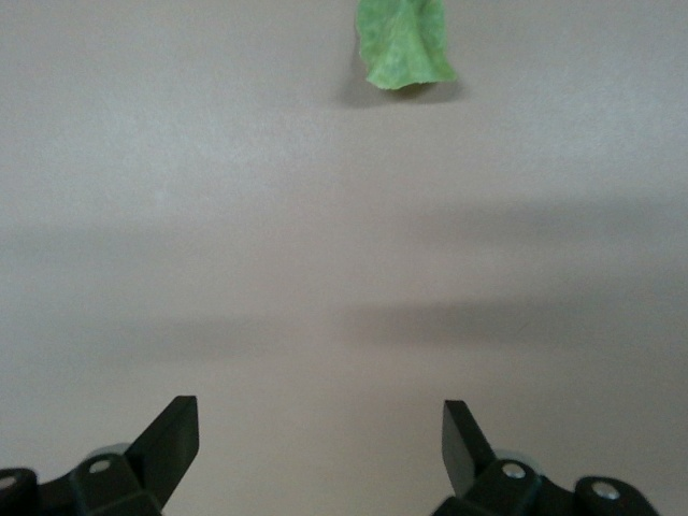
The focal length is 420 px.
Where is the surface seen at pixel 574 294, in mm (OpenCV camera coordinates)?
(182, 25, 332)

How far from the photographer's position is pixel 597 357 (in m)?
0.34

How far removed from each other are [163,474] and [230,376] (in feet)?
0.81

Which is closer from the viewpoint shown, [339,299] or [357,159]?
[357,159]

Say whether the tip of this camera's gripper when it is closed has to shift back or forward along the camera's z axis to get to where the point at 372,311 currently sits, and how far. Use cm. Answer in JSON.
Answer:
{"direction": "forward", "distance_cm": 17.9}

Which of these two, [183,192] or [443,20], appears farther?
[183,192]

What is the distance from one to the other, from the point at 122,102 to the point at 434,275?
0.918 feet

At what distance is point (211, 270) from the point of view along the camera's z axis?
34.3 cm

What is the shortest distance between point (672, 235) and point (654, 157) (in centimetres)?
6.3

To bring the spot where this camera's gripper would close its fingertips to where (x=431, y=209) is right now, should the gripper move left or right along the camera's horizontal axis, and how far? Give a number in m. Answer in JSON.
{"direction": "right", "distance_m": 0.076}

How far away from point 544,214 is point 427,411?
0.19 m

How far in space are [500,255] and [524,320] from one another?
0.06 metres

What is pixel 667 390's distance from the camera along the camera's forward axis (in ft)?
1.13

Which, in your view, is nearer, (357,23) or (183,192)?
(357,23)

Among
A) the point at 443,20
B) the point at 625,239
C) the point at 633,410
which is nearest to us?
the point at 443,20

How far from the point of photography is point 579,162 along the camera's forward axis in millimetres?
313

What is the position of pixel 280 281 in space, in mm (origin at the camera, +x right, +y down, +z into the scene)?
(-55, 15, 342)

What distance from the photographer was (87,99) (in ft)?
1.05

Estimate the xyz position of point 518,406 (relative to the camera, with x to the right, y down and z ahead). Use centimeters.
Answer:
(14.6, 12.3, 35.3)

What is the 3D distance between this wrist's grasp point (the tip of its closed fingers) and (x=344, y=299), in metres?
0.18

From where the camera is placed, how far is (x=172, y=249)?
34.1cm

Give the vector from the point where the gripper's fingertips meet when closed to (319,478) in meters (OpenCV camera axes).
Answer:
(-0.015, 0.134, 0.212)

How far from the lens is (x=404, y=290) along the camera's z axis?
33.8 centimetres

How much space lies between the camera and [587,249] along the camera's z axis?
0.33m

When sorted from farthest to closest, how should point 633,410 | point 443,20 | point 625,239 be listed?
point 633,410
point 625,239
point 443,20

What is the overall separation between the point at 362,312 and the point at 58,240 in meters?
0.26

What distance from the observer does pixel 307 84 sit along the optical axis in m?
0.31
